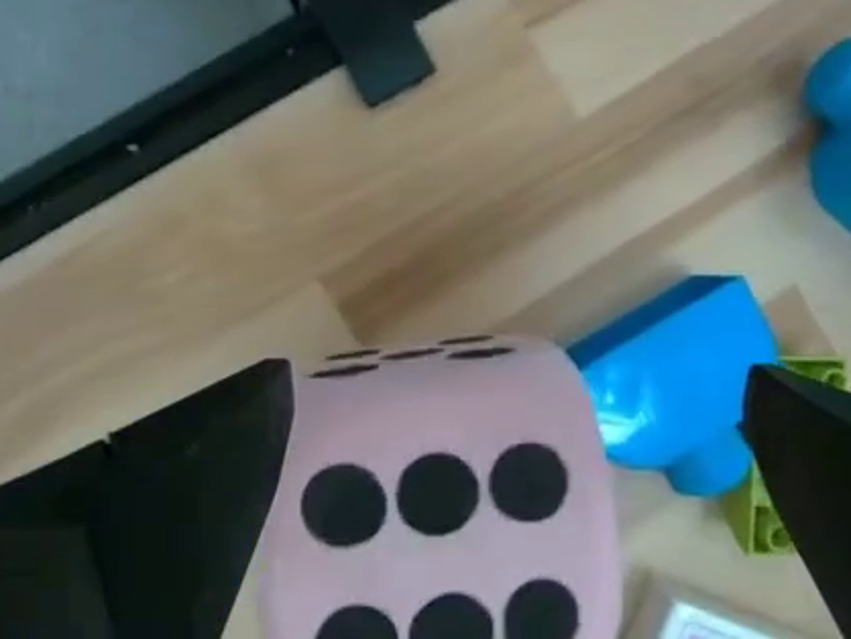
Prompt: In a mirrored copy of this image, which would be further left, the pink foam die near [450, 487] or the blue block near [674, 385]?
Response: the blue block

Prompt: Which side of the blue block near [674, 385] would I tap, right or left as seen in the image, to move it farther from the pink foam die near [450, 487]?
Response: left

